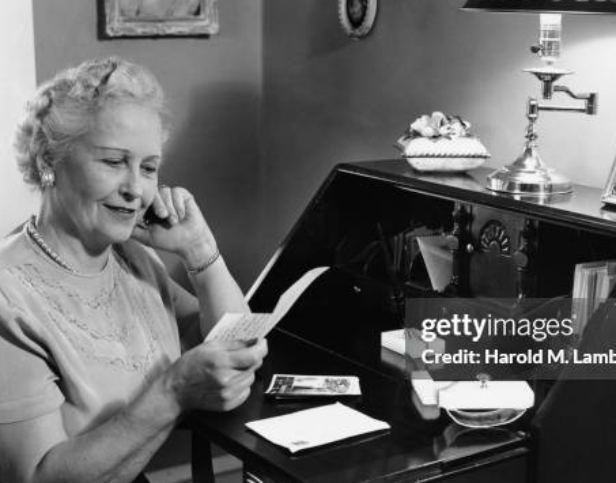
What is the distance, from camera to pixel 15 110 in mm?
3343

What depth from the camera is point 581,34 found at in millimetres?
2571

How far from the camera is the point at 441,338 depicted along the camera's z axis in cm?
246

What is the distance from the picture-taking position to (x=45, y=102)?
209 centimetres

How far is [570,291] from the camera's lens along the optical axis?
2.36 metres

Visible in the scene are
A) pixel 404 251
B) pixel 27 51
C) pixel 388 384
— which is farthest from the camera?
pixel 27 51

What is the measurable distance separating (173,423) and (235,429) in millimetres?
131

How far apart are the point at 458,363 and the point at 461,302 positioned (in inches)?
8.6

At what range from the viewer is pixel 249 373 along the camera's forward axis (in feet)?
6.95

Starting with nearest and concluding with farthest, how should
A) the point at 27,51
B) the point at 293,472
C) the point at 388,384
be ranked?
1. the point at 293,472
2. the point at 388,384
3. the point at 27,51

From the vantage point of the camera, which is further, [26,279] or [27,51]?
[27,51]

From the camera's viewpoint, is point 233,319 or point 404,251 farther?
point 404,251

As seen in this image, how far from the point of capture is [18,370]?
6.16ft

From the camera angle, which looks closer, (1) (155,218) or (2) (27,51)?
(1) (155,218)

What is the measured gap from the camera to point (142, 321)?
222 centimetres

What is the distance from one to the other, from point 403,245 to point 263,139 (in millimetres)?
1227

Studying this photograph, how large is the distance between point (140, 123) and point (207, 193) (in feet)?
5.71

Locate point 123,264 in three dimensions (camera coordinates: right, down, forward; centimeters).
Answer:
(-38, 5, 229)

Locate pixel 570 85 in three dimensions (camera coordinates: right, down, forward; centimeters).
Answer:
(62, -37, 261)

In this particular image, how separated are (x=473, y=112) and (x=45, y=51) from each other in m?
1.32

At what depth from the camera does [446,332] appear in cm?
248

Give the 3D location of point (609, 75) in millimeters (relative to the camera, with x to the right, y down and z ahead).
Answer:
(694, -381, 2518)

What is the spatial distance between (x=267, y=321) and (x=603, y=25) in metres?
1.09
